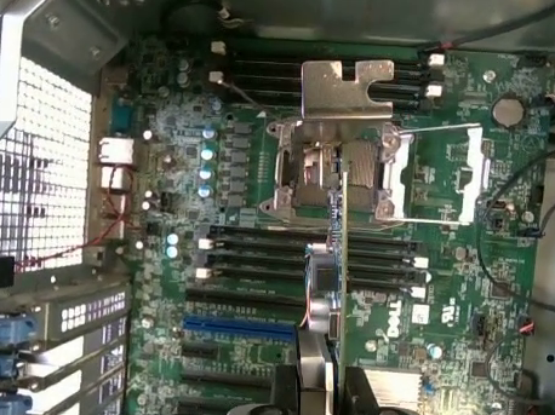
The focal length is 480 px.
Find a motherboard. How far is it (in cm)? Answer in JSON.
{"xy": [230, 207], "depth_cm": 34.3}
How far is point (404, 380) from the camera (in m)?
0.333
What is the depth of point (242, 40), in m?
0.334
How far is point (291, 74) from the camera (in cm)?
33.4
